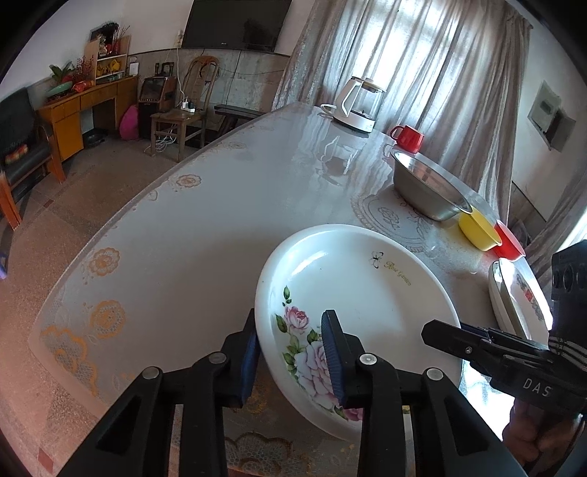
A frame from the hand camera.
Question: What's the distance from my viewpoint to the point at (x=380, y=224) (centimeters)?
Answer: about 24.3 cm

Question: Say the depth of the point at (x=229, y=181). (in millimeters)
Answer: about 220 mm

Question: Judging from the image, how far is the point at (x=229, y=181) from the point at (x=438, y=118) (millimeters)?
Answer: about 1993 mm

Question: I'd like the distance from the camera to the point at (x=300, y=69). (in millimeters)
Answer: about 1347 mm

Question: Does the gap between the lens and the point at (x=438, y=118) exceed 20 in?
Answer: yes

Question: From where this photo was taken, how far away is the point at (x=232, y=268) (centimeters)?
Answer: about 15.2 cm

